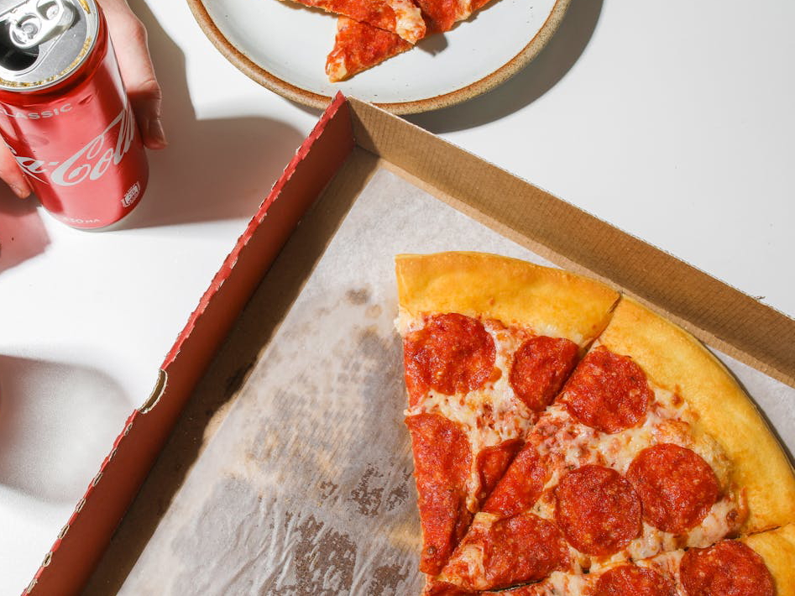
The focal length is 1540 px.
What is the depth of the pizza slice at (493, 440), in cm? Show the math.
Edges: (435, 253), (435, 576)
Real span ≈ 15.8 cm
Span in the image = 576 − 253 = 323 px
Depth = focal length × real span / span in the image = 1540 × 15.8 / 323 = 75.3 cm
